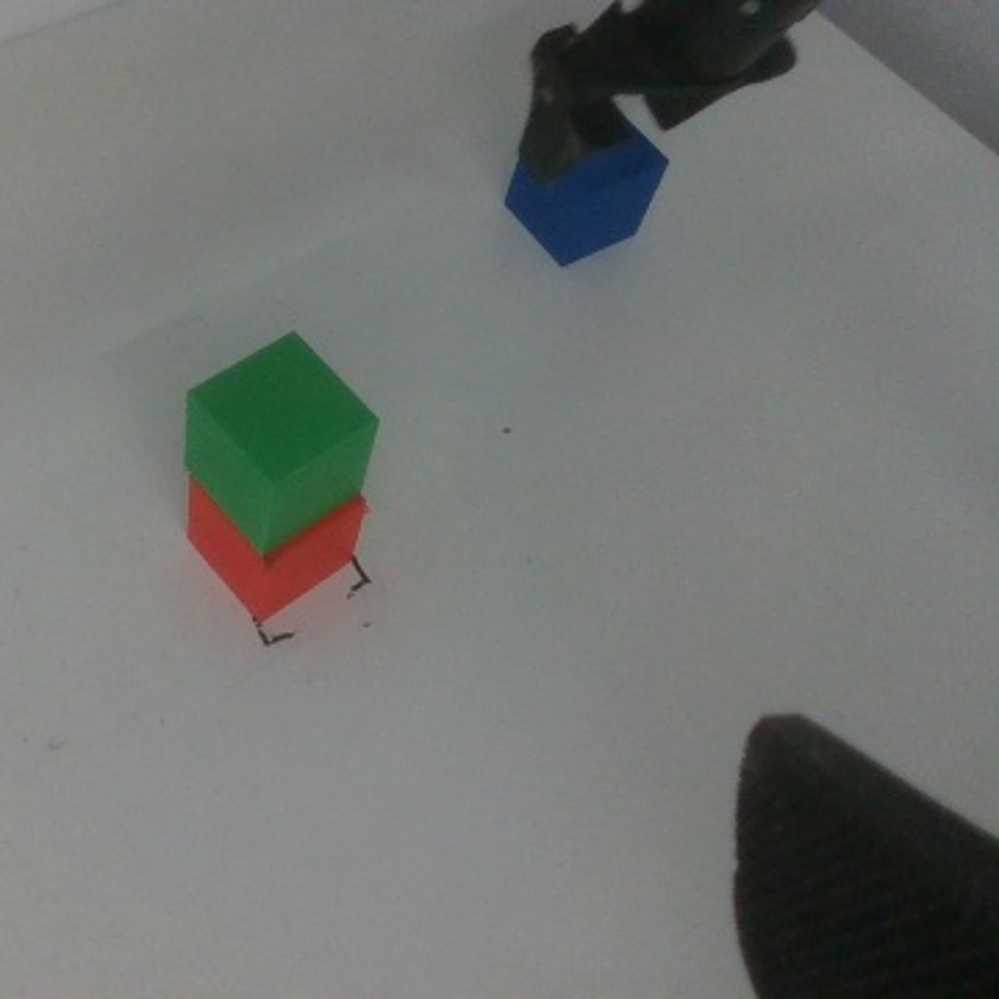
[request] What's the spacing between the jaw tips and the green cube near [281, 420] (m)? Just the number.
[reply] 0.323
